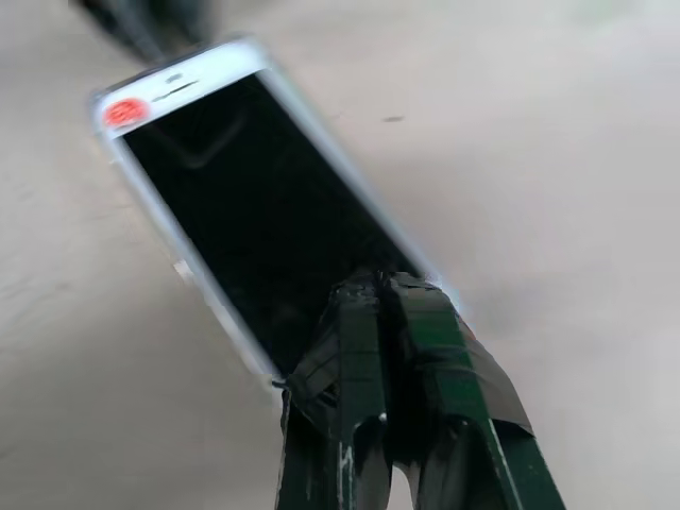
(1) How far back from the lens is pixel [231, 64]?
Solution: Maybe 0.139 m.
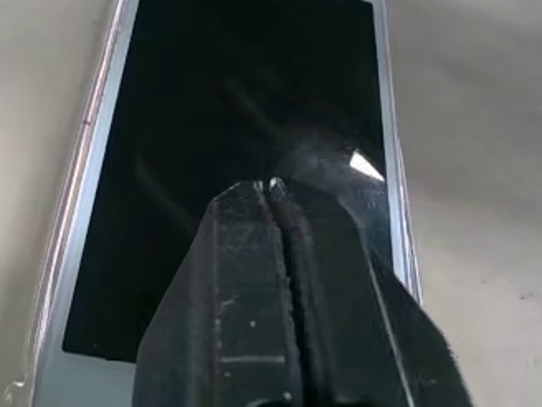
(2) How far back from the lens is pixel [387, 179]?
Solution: Maybe 0.126 m.
